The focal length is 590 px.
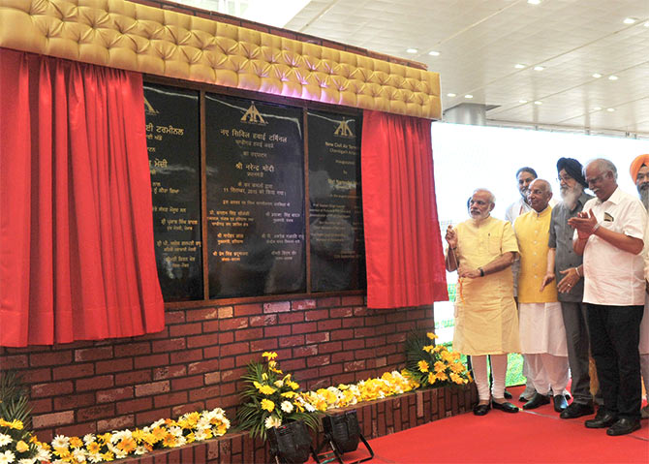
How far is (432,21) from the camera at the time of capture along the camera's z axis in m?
7.73

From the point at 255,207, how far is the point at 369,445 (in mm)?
1708

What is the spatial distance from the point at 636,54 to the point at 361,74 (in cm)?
702

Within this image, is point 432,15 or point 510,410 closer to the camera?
point 510,410

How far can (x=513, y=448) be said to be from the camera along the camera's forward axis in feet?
11.9

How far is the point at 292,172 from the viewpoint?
13.2 feet

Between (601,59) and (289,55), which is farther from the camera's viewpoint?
(601,59)

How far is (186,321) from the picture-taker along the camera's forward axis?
11.5ft

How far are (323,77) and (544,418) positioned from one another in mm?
2919

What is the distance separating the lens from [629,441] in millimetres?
3621

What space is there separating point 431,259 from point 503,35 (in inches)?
195

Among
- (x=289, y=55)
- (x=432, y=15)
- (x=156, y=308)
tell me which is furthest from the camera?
(x=432, y=15)

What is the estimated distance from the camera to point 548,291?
446 centimetres

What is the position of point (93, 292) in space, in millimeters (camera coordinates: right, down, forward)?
(-1207, 314, 3068)

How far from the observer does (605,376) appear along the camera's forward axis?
3.89 m

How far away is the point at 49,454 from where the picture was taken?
2.93 meters

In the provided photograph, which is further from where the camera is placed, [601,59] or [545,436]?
[601,59]

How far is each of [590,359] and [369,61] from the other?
2.84 meters

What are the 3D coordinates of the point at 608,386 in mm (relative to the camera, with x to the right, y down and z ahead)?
(1873, 1015, 3871)

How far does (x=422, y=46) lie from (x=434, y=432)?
6231 mm

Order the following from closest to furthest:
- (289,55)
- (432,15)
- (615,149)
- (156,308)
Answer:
(156,308), (289,55), (432,15), (615,149)

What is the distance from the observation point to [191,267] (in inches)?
139

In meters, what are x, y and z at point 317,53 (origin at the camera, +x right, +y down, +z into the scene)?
(-0.05, -1.23, 4.07)
